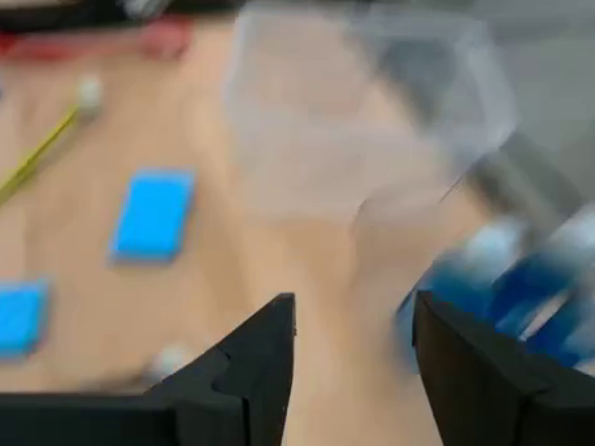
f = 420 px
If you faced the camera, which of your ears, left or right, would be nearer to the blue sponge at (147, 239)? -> right
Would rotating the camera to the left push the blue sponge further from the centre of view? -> no
